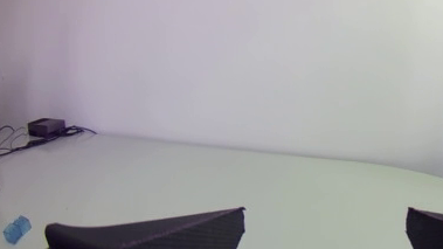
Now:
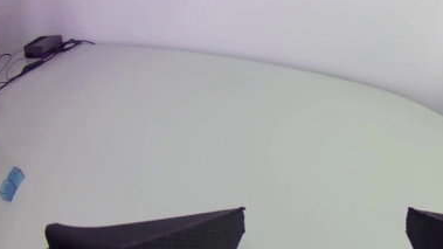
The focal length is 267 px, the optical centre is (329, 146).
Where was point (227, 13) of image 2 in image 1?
[220, 106]
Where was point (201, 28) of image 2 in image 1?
[198, 121]
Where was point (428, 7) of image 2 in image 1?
[396, 78]
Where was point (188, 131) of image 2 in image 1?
[195, 203]
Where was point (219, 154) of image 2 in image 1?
hidden
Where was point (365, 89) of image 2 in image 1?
[353, 163]
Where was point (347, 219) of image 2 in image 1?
out of view
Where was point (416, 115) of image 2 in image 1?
[404, 176]
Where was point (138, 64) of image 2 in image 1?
[141, 152]
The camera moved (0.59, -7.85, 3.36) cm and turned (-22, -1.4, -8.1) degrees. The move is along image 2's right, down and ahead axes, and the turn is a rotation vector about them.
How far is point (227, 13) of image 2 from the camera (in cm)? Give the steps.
Same point in image 1: (220, 106)
Lens distortion: too large to triangulate
Depth by eye ~ 63.0 cm
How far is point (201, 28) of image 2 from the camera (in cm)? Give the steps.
Same point in image 1: (198, 121)
Lens distortion: too large to triangulate
Depth by eye ~ 65.5 cm
